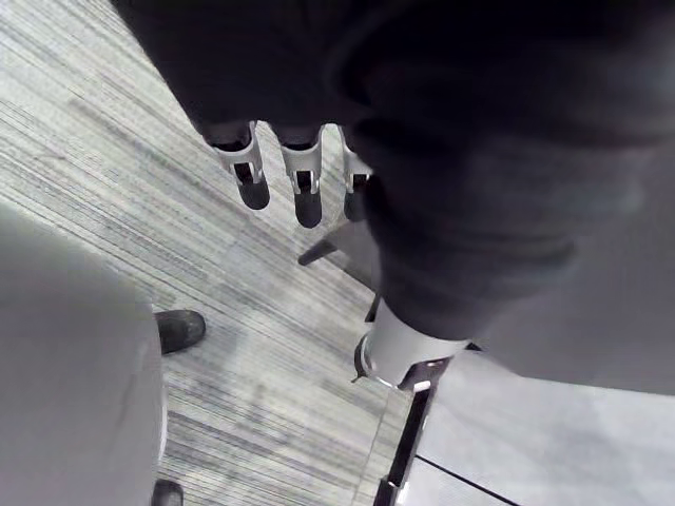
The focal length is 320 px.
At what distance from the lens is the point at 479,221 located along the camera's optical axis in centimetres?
7.4

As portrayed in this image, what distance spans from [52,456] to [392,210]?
13.3 cm

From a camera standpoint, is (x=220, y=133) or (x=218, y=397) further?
(x=218, y=397)

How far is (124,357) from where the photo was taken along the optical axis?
13.8cm

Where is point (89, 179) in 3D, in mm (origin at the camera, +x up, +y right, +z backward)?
(135, -406, -510)

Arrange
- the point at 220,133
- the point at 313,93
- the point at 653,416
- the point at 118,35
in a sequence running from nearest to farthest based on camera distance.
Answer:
the point at 313,93, the point at 220,133, the point at 653,416, the point at 118,35

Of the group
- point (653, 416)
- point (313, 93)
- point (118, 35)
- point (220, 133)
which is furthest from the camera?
point (118, 35)

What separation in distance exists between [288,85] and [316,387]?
667 millimetres

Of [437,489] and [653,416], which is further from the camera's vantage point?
[437,489]

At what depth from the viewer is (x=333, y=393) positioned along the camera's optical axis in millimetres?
685

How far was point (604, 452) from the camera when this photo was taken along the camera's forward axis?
0.468m

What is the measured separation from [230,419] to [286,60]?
63.0 centimetres

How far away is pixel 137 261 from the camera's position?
52.9 centimetres

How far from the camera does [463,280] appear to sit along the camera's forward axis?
8.7 centimetres

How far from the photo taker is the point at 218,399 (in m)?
0.565

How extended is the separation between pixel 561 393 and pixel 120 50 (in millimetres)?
965

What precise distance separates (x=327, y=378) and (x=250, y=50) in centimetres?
67.8

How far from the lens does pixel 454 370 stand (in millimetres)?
769

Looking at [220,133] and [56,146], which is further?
[56,146]

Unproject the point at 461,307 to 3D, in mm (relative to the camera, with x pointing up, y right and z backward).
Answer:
(-13, 34, -94)

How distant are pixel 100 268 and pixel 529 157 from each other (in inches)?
7.32

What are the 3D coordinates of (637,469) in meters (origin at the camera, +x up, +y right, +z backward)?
(-0.277, 0.396, -0.429)

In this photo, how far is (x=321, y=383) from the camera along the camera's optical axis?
67.2 centimetres
